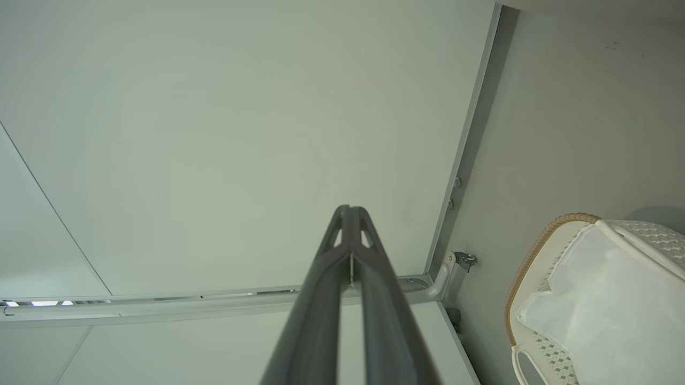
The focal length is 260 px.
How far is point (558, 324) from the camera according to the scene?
442 mm

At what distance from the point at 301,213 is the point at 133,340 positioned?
0.61 metres

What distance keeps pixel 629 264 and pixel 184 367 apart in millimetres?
976

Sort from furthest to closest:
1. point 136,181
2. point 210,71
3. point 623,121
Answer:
point 136,181
point 210,71
point 623,121

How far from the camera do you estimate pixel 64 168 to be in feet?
2.14

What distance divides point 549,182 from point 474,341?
574mm

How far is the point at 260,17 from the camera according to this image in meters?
0.55

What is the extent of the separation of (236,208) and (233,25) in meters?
0.47

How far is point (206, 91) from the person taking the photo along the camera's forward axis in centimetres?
61.0

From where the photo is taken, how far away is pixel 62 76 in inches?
21.70

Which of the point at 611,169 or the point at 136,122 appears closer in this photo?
the point at 611,169

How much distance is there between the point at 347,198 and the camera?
807 mm

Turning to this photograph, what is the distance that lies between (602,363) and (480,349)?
47.5cm

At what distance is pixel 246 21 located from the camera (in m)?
0.55

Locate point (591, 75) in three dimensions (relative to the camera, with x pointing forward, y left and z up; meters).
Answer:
(0.444, -0.443, 0.206)

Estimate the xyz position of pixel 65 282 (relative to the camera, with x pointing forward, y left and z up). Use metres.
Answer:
(0.826, 0.910, -0.300)

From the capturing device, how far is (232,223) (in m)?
0.80

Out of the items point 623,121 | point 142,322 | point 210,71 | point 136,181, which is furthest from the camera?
point 142,322

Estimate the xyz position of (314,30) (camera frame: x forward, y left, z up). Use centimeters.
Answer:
(57.3, 5.8, 35.5)

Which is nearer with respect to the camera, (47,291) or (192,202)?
(192,202)

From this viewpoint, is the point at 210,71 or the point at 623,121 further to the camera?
the point at 210,71

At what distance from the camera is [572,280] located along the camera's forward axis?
0.42m

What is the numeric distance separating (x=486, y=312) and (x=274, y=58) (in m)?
0.89
